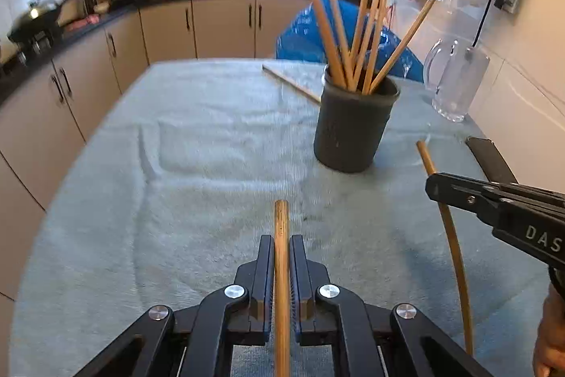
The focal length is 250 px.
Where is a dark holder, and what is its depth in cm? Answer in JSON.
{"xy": [351, 123], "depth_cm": 22.9}
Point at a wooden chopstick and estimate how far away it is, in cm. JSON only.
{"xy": [322, 19], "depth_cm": 21.8}
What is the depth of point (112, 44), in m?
0.92
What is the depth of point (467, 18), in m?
0.47
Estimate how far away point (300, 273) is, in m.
0.09
